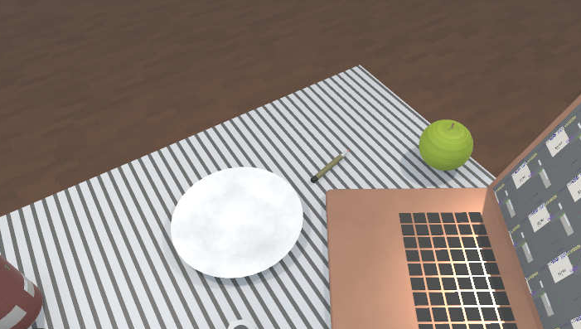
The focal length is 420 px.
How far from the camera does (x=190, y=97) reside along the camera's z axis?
6.255 feet

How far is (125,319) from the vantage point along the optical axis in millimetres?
507

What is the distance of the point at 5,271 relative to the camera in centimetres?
46.0

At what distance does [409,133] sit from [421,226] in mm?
187

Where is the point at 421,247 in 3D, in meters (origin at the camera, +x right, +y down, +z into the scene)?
(0.169, 0.107, 0.538)

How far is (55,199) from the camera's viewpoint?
2.062 feet

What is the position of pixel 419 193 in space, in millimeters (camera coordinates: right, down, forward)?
(184, 41, 595)

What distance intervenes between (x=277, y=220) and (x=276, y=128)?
18.5 centimetres

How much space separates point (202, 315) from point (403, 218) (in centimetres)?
28.5

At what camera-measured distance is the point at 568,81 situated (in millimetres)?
1891

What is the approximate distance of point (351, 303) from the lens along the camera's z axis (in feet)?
1.62

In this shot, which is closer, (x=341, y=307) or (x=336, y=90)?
(x=341, y=307)

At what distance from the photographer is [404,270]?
1.705 ft

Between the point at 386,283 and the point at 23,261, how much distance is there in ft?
1.53

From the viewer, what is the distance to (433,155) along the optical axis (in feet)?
1.96

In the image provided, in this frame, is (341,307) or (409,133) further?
(409,133)
